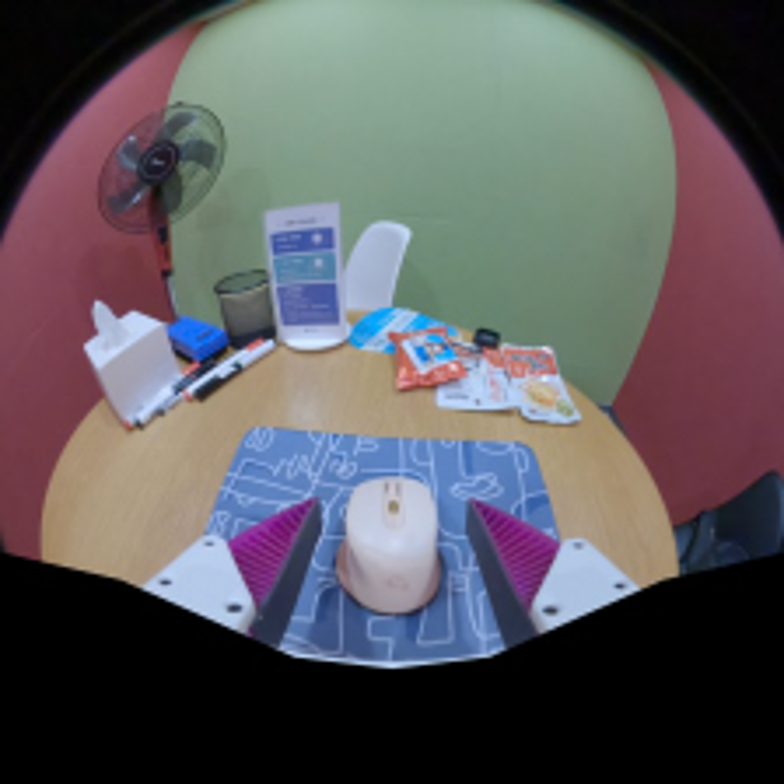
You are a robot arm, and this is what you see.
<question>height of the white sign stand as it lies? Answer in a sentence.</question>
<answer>It's 18.9 cm tall.</answer>
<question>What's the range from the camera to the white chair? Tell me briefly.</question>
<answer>Roughly 82.7 cm from the viewpoint.</answer>
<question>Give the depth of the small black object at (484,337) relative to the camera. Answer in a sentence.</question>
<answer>The depth is 44.6 cm.</answer>
